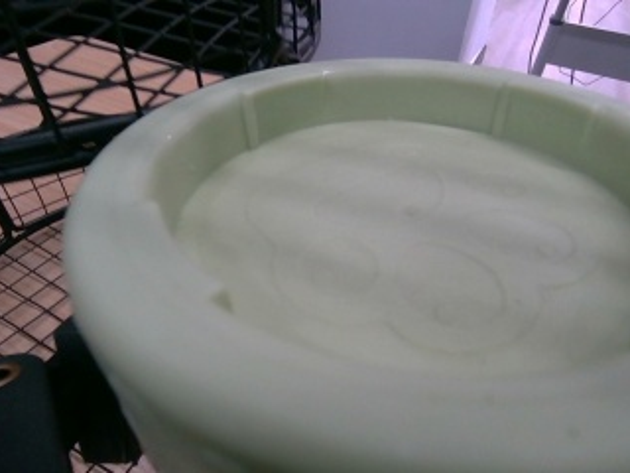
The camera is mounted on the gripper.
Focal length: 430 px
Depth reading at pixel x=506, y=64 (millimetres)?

2103 millimeters

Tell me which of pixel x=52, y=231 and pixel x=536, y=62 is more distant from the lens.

Pixel x=536, y=62

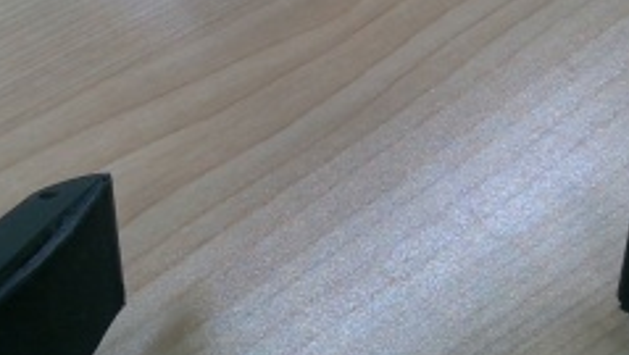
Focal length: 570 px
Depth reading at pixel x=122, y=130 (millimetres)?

138 millimeters

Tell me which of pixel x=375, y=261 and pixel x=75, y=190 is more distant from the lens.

Pixel x=375, y=261

